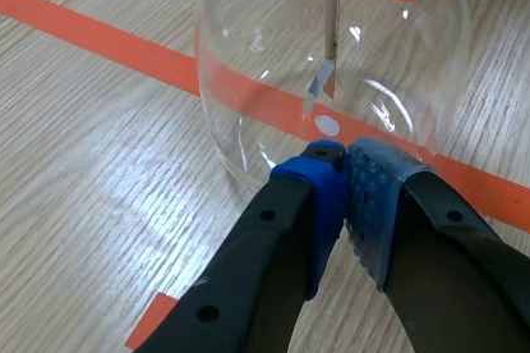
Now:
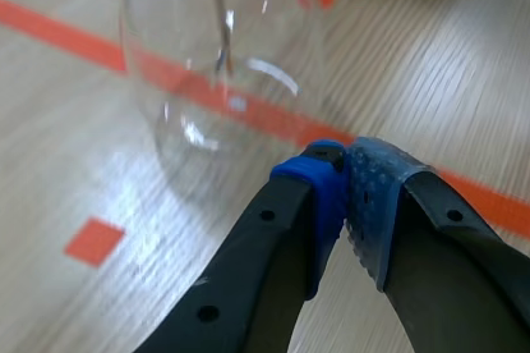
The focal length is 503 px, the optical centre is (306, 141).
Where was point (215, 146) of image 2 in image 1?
hidden
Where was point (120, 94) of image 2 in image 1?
[174, 113]
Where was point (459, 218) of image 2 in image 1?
on the gripper
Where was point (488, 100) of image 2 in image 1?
out of view
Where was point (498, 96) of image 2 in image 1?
out of view
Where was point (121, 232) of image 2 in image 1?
hidden
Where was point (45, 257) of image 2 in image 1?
out of view
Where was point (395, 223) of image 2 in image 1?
on the gripper
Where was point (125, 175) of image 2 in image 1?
[193, 230]
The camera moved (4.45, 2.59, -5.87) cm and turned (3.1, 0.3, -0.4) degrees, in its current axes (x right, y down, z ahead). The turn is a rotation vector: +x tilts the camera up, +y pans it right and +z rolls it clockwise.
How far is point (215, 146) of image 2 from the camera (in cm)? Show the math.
Match in image 1: hidden, so can't triangulate
Depth: about 25.2 cm
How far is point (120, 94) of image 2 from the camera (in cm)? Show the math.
Match in image 1: (174, 113)
Lens distortion: small
Without the rotation = (174, 113) rotated by (-3.1, -0.3, 0.4) degrees = (171, 139)
Shift in x = 171 - 120 = 51 px
Pixels from centre = 171 - 306 = -135 px
Depth = (focal length * move right - pixels from centre * move ahead) / shift = (503 * 4.45 - (-135) * (-5.87)) / 51 = (2238.35 - 792.45) / 51 = 1445.9 / 51 = 28.4 cm
